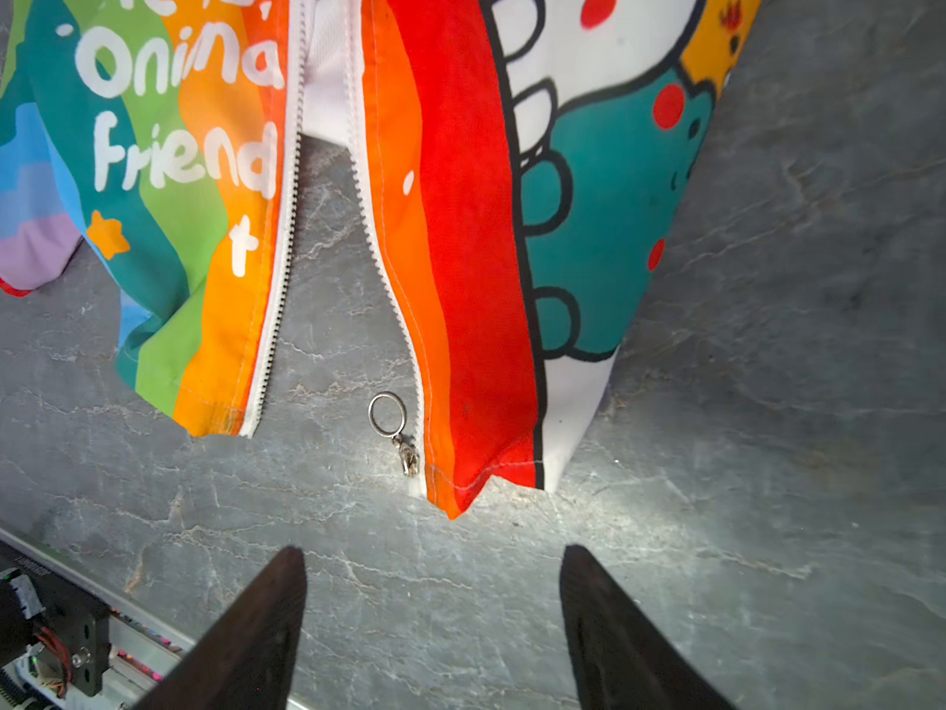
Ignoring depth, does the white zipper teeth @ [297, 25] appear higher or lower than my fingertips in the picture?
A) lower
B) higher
B
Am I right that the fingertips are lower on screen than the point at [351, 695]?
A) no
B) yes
A
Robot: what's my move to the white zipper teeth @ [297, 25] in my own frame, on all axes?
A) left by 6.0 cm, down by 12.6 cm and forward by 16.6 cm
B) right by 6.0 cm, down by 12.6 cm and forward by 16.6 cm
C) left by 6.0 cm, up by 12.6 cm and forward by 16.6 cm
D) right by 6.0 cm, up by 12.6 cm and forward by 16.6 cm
C
